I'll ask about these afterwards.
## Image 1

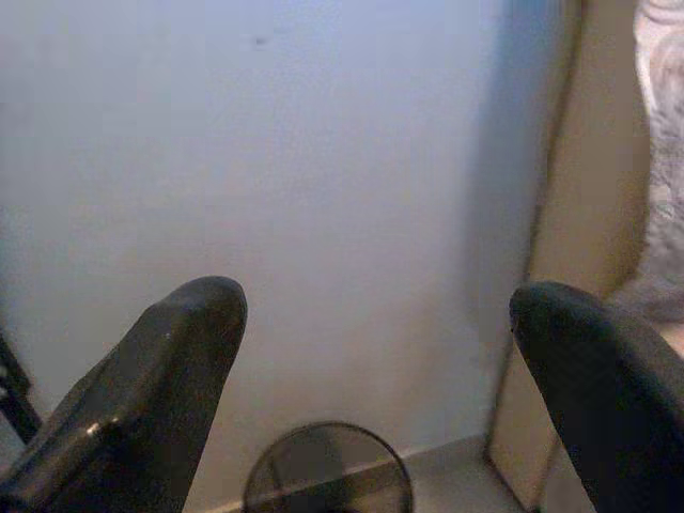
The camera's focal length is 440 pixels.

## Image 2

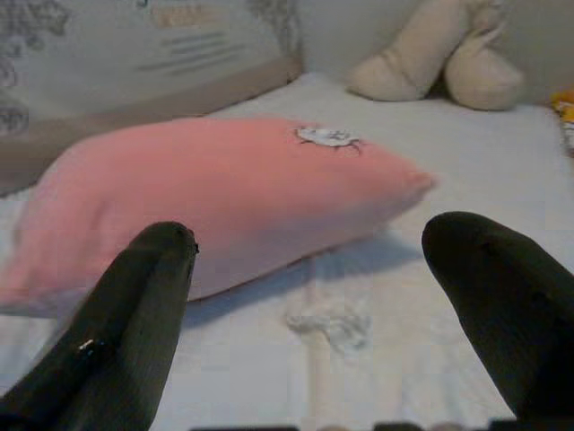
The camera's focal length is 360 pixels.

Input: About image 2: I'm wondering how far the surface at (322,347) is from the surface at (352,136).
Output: about 22.7 cm
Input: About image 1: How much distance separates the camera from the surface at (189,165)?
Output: about 47.3 cm
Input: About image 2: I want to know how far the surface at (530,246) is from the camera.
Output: about 7.6 cm
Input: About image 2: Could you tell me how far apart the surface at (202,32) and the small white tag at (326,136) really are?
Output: about 59.8 cm
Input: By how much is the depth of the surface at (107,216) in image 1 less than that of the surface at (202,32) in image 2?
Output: 36.8 cm
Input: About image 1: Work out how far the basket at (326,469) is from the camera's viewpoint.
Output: about 79.4 cm
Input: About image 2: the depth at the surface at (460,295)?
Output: about 9.0 cm
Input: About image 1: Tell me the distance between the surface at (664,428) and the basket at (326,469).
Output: about 82.2 cm
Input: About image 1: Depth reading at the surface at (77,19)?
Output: about 38.5 cm
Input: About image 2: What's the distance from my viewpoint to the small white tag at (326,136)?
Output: about 40.4 cm
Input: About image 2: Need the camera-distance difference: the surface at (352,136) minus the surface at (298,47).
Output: about -84.9 cm
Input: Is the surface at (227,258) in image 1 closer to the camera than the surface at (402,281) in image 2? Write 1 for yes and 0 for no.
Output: 0
